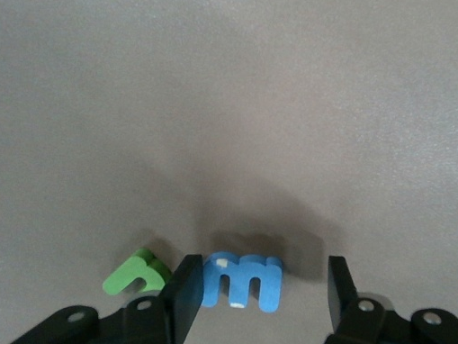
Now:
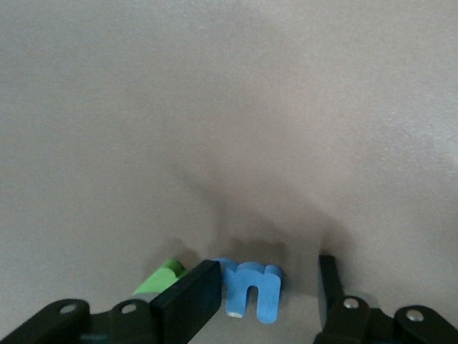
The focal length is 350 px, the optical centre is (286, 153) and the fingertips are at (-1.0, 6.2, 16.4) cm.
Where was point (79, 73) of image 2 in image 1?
[29, 63]
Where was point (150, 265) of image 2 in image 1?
[118, 255]
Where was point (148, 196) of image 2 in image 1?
[110, 186]
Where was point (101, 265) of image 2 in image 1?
[62, 256]
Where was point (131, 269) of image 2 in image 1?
[96, 260]
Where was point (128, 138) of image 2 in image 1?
[83, 127]
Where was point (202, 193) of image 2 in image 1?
[172, 183]
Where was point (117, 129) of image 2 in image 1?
[72, 119]
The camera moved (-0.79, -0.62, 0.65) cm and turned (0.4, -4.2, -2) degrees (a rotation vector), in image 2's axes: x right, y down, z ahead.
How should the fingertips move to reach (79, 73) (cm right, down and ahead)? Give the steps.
Match in image 1: (29, 63)
Lens distortion: small
With the camera's turn undone = (29, 63) rotated by (-0.4, 4.2, 2) degrees = (70, 62)
Parallax in y = 62 - 73 = -11 px
Pixels from centre = 62 - 153 = -91 px
Depth = (focal length * move down - pixels from centre * move ahead) / parallax = (350 * (-0.62) - (-91) * 0.65) / (-11) = (-217 - (-59.15)) / (-11) = -157.85 / (-11) = 14.3 cm
Right of the camera = (x - centre x) * depth / focal length = (79 - 286) * 14.3 / 350 = -8.5 cm
Down from the camera = (y - centre y) * depth / focal length = (73 - 153) * 14.3 / 350 = -3.3 cm
From the fingertips = (right, down, depth) - fingertips = (-8.5, -3.3, 14.3) - (-1.0, 6.2, 16.4) = (-7.5, -9.5, -2.1) cm
Would the fingertips close on that exact spot? no
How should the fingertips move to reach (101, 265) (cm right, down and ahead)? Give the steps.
Match in image 1: (62, 256)
Lens distortion: small
With the camera's turn undone = (62, 256) rotated by (-0.4, 4.2, 2) degrees = (93, 247)
Parallax in y = 247 - 265 = -18 px
Pixels from centre = 247 - 153 = 94 px
Depth = (focal length * move down - pixels from centre * move ahead) / parallax = (350 * (-0.62) - 94 * 0.65) / (-18) = (-217 - 61.1) / (-18) = -278.1 / (-18) = 15.5 cm
Right of the camera = (x - centre x) * depth / focal length = (101 - 286) * 15.5 / 350 = -8.2 cm
Down from the camera = (y - centre y) * depth / focal length = (265 - 153) * 15.5 / 350 = 5.0 cm
From the fingertips = (right, down, depth) - fingertips = (-8.2, 5.0, 15.5) - (-1.0, 6.2, 16.4) = (-7.2, -1.2, -0.9) cm
Would the fingertips close on that exact spot? no
